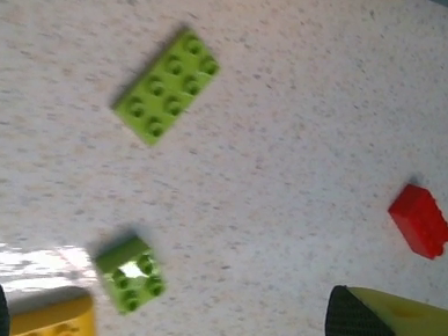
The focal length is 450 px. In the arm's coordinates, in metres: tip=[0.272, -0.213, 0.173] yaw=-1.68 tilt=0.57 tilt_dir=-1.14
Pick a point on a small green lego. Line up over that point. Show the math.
Small green lego: at (128, 274)
Going straight down, the gripper lands at: (18, 157)
Gap right in the picture ~ 0.052 m
Gap up in the picture ~ -0.069 m
Picture right, in the arm's axes = (cos(yaw), sin(yaw)) = (cos(-1.68), sin(-1.68)) = (-0.109, -0.994)
Picture up, in the arm's axes = (-sin(yaw), cos(yaw)) = (0.994, -0.109)
Move = gap right * picture right + gap up * picture up = 0.052 * (-0.109, -0.994) + (-0.069) * (0.994, -0.109) = (-0.074, -0.044) m
Target = tip + move = (0.272, -0.213) + (-0.074, -0.044) = (0.198, -0.257) m
Length of the move = sqrt((-0.074)**2 + (-0.044)**2) = 0.086 m
Lined up already (within 0.02 m)? 0.086 >= 0.02, so no
